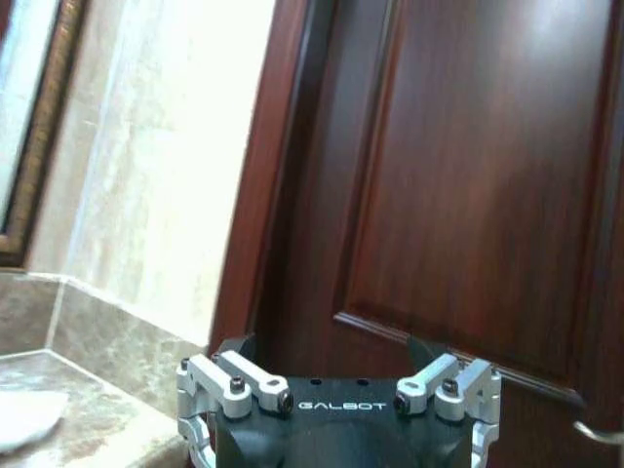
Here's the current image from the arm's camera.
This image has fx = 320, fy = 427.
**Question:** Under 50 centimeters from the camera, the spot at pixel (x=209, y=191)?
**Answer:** Nope.

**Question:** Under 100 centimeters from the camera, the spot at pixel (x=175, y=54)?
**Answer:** Yep.

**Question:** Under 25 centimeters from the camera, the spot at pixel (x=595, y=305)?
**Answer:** Nope.

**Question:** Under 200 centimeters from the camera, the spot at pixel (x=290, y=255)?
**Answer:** Yep.

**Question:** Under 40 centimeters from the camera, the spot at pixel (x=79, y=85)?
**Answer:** Nope.

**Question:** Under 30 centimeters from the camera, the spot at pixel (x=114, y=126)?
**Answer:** Nope.

